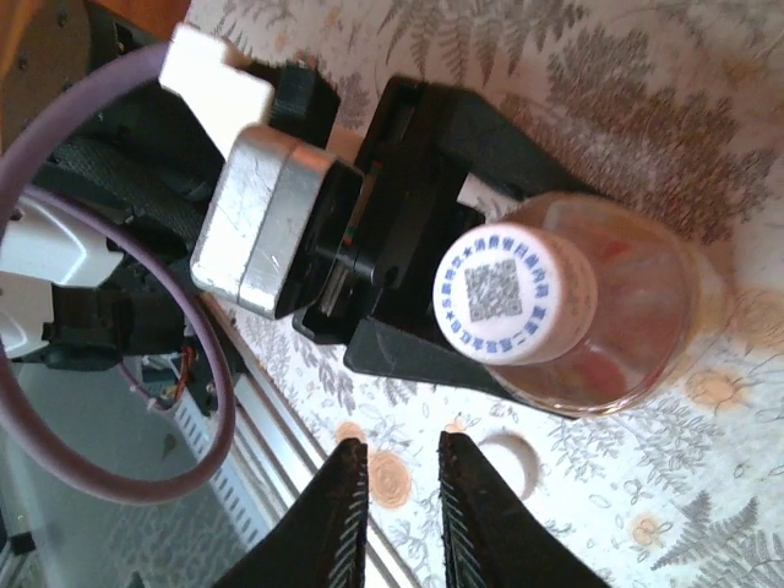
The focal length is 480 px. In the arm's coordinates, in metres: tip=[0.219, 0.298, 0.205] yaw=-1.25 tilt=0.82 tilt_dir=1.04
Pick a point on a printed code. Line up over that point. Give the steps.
Printed code: at (515, 293)
Spot straight below the gripper: (612, 389)
Gap right in the image ≈ 0.022 m, ignoring height (the point only appears left of the landing spot because of the viewpoint)
Gap up in the image ≈ 0.032 m
Image right, in the arm's axes = (cos(yaw), sin(yaw)) = (cos(-1.25), sin(-1.25)) = (0.315, -0.949)
Image up, in the arm's axes = (-sin(yaw), cos(yaw)) = (0.949, 0.315)
Move = gap right × image right + gap up × image up = 0.022 × (0.315, -0.949) + 0.032 × (0.949, 0.315) = (0.037, -0.011) m
Target = tip + move = (0.219, 0.298) + (0.037, -0.011) = (0.256, 0.287) m
Length of the move = √(0.037² + (-0.011)²) = 0.039 m
Lined up before the move (within 0.02 m)? 0.039 ≥ 0.02, so no
